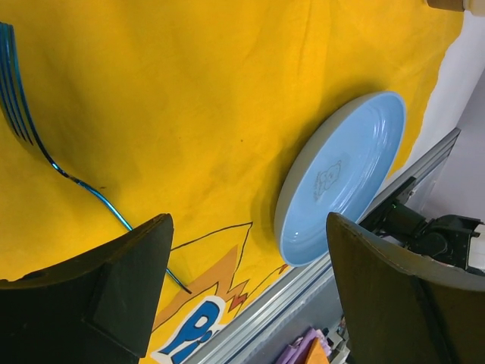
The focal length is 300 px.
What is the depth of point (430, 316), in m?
0.063
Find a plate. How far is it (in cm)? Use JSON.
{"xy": [339, 171], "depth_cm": 32.3}
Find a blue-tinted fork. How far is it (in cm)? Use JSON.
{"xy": [16, 111], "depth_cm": 10.9}
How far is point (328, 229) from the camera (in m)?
0.145
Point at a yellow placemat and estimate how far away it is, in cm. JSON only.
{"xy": [180, 105], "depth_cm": 15.6}
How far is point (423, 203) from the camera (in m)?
0.835
